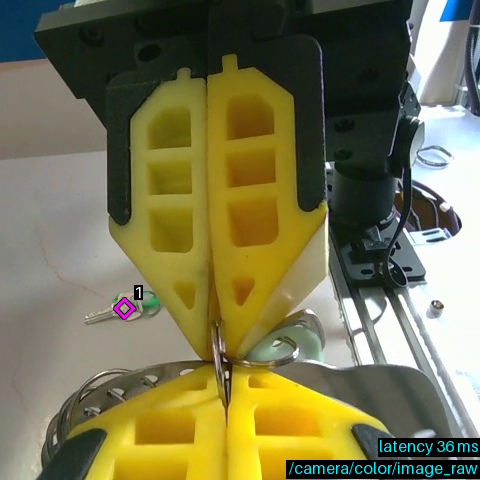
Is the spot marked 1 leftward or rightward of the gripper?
left
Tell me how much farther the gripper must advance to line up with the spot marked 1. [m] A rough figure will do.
0.22
